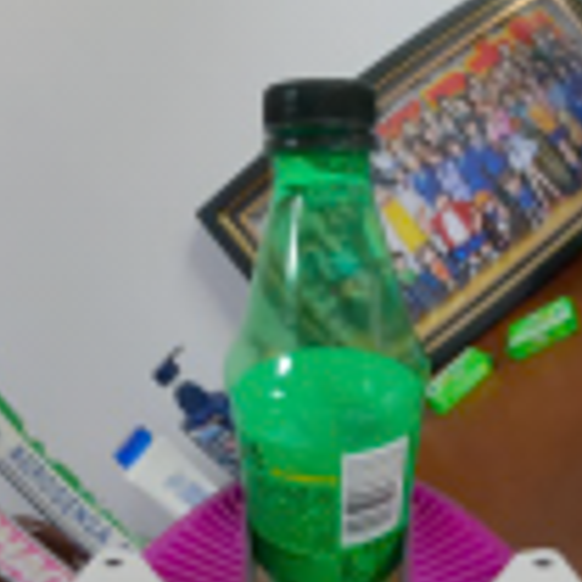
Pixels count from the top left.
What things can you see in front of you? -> I can see a green bottle with a black cap, a framed group photo, two small green packets, a dark blue pump bottle, a white tube with a blue cap and something purple and ridged.
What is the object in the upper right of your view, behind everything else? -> A framed group photo
What is the Euclidean distance between the green plastic bottle at [321, 400] and the point at [226, 81]? -> 62.6 cm
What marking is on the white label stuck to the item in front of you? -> A barcode
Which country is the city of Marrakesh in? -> Morocco
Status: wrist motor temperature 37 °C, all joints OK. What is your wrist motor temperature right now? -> My wrist motor temperature is 37 °C.
